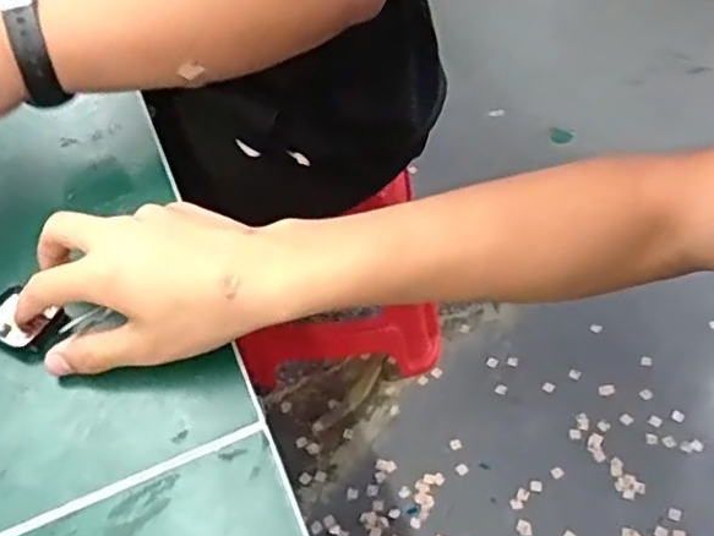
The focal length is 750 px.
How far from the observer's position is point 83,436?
1.322 feet

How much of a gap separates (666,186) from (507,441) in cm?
82.0

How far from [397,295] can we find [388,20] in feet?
1.354

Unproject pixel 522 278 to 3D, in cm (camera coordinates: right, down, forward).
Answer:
(9.4, 0.6, 42.2)

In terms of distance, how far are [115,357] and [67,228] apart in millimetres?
78

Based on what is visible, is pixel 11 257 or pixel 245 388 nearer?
pixel 245 388

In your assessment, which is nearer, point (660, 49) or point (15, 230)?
point (15, 230)

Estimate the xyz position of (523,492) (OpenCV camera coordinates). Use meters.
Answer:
(0.243, 0.327, 1.093)

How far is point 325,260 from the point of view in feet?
1.350

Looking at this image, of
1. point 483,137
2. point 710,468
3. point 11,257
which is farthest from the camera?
point 483,137

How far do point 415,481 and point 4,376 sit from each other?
792 mm

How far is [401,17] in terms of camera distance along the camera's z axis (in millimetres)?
743

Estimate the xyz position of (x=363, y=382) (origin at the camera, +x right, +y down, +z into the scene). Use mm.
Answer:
(10, 189, 1241)

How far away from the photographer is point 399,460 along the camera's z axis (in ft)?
3.769

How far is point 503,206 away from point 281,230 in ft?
0.412

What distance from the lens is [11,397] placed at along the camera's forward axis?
421 millimetres

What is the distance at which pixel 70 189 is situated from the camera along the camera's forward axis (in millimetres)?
519

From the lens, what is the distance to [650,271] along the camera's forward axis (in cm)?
42.4

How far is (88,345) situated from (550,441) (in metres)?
0.882

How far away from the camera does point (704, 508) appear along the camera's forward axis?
1.043 metres

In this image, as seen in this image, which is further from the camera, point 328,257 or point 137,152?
point 137,152

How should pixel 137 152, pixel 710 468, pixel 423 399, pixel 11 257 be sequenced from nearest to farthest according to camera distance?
pixel 11 257 < pixel 137 152 < pixel 710 468 < pixel 423 399

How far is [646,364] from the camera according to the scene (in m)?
1.201
